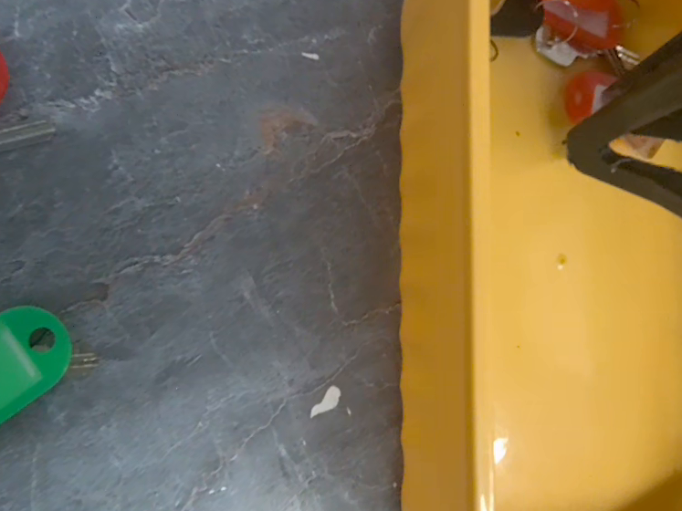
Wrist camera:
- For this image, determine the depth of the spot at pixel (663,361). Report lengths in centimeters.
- 25.0 centimeters.
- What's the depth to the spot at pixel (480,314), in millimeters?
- 141 millimeters.
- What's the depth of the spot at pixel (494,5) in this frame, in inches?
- 8.4 inches.
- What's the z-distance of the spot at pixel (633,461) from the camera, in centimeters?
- 24.2 centimeters.
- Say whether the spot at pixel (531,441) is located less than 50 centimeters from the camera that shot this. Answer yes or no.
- Yes.
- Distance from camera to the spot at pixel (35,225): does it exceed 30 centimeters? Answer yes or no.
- No.
